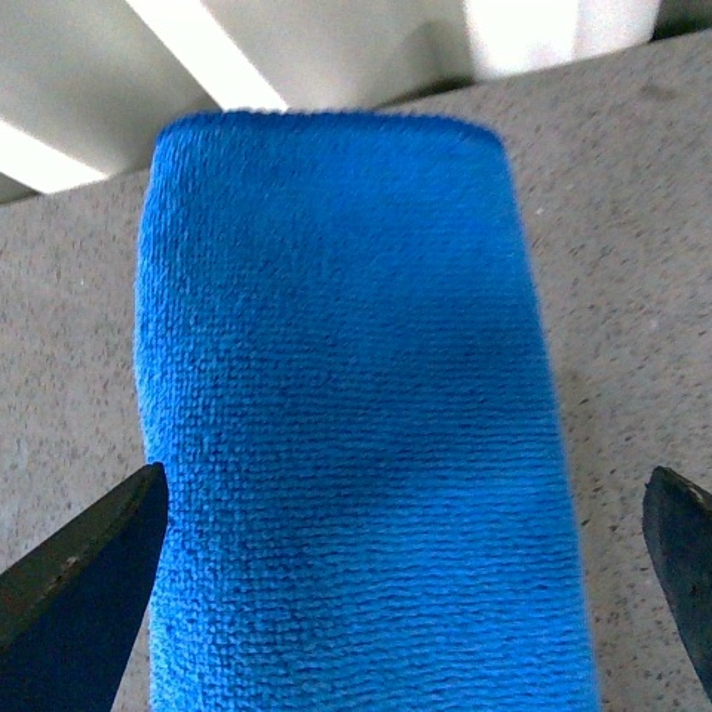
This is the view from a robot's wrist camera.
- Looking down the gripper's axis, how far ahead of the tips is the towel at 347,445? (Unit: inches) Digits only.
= 1.2
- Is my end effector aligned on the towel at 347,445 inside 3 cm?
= Yes.
